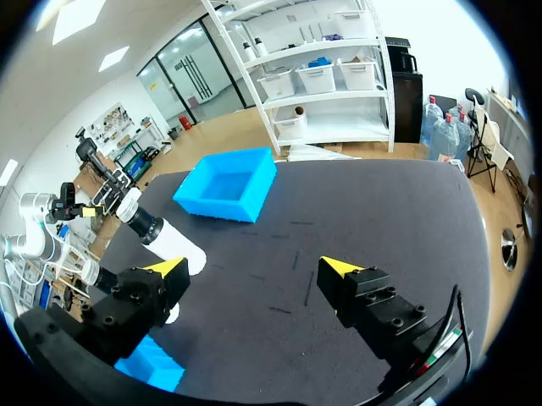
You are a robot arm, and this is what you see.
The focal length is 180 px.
The straight-line distance between the bottle seen at [163, 238] and pixel [234, 309] is 6.6 in.
The difference in camera distance, pixel [358, 65] minus the bottle seen at [163, 238], is 21.7 in.
A string stretched from pixel [349, 140] to pixel [279, 204] would measure 49.9 in.
